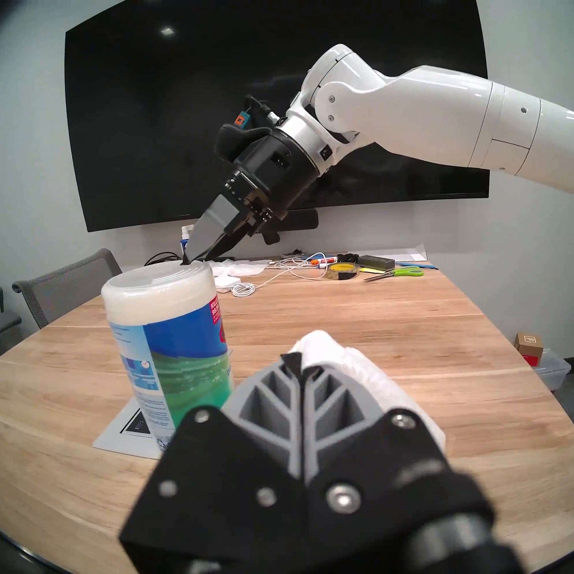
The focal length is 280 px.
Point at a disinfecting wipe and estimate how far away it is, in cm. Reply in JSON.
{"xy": [162, 307], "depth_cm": 22.9}
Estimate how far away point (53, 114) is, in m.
1.092
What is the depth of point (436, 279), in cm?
79.6
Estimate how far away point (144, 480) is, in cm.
27.3
